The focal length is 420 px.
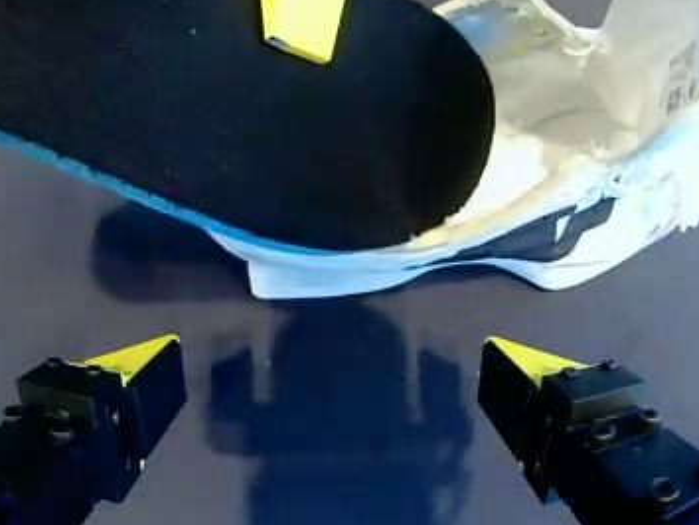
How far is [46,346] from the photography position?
20.6 cm

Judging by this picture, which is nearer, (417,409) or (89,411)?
(89,411)

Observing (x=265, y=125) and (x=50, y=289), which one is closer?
(x=265, y=125)

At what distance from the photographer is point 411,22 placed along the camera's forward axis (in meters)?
0.102

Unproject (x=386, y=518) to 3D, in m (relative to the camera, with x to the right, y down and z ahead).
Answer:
(0.021, 0.143, 0.198)

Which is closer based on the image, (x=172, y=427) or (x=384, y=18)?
(x=384, y=18)

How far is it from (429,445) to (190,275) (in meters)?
0.155

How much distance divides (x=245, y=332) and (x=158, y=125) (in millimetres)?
159

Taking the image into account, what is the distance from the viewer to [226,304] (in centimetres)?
21.1

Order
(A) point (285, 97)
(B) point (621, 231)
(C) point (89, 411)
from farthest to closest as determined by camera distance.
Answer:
1. (B) point (621, 231)
2. (A) point (285, 97)
3. (C) point (89, 411)

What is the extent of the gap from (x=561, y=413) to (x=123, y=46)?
10.8 centimetres

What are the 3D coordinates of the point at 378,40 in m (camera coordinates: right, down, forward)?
(0.008, -0.057, 0.097)

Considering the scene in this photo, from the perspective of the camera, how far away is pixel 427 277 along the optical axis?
0.700 ft

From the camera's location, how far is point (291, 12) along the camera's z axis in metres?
0.079

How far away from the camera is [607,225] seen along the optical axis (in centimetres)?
16.6

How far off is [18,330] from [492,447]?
11.56 inches

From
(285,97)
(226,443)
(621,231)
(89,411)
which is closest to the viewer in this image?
(89,411)

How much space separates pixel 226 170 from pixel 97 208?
0.191 m

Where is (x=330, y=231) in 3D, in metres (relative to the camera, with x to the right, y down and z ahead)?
(-0.004, -0.007, 0.092)

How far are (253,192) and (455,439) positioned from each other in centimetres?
18.2

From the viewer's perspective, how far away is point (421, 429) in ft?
0.671

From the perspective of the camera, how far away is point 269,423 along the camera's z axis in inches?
8.05

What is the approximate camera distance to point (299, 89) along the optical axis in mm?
85
